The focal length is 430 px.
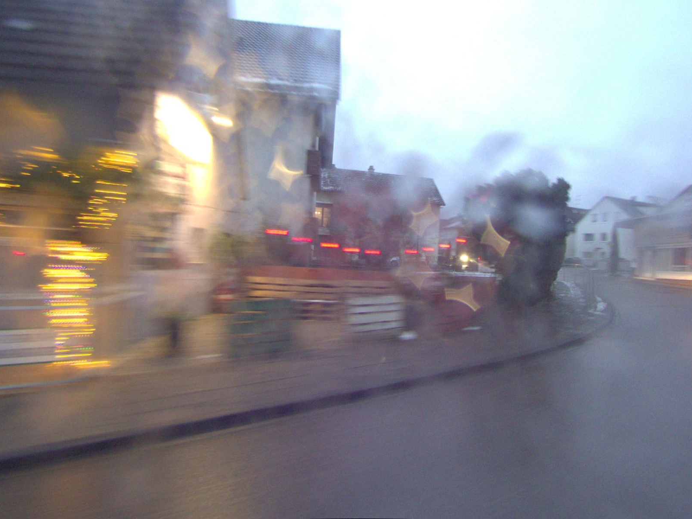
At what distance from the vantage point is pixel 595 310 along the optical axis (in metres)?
12.7

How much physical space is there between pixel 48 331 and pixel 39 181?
1618 mm

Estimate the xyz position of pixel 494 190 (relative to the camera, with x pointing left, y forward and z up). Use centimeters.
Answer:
(-395, 1118, 174)

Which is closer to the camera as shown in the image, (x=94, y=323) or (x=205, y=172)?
(x=94, y=323)

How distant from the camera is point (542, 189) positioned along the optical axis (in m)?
11.2

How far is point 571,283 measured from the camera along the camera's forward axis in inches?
759

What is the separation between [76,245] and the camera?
538 cm

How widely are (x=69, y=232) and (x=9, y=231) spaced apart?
2.01 m

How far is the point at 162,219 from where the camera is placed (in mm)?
7277

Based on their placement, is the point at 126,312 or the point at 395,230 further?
the point at 395,230

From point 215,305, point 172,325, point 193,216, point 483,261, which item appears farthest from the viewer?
point 483,261

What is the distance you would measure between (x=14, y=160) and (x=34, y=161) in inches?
11.1

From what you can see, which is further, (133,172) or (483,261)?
(483,261)

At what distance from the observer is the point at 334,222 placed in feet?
50.1

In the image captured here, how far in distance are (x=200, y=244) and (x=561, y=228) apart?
9.32m

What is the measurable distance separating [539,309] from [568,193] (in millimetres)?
3433

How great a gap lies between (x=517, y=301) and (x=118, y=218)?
9725mm

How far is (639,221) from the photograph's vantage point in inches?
1309

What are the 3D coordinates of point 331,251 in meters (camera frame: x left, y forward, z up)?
(0.52, 15.87, 0.27)

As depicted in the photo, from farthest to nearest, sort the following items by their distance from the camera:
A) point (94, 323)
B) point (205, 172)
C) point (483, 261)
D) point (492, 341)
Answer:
point (483, 261) → point (205, 172) → point (492, 341) → point (94, 323)

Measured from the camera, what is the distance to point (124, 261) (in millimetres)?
6360

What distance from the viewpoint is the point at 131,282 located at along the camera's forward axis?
6.45m

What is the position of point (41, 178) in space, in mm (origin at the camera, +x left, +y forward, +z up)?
(3616, 5213, 926)
